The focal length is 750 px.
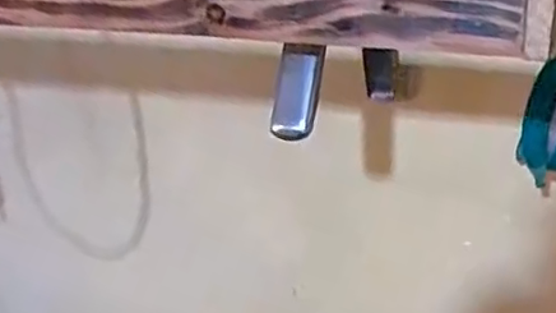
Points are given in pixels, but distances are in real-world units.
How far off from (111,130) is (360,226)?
236 mm

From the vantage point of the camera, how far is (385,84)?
57.9 centimetres

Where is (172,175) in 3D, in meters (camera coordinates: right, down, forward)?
(-0.094, 0.017, 0.729)

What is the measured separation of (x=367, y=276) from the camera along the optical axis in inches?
27.58

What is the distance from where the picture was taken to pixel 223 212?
0.73 metres

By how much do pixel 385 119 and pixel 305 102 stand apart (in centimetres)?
21.0

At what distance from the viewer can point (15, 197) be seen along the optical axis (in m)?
0.81

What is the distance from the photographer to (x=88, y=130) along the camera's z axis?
0.70m

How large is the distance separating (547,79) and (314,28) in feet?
0.73

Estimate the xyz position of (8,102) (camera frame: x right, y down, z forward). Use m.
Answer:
(-0.240, -0.049, 0.743)

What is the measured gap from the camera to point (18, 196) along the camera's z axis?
811 millimetres

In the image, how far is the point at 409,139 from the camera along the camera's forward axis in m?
0.62

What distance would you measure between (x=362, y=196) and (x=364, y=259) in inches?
2.86

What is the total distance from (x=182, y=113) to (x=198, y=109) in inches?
0.69

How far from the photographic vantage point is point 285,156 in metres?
0.67

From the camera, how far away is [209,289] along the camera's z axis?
770mm

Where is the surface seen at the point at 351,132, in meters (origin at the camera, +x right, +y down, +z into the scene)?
(0.062, -0.020, 0.632)

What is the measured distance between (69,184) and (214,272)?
15.7 cm
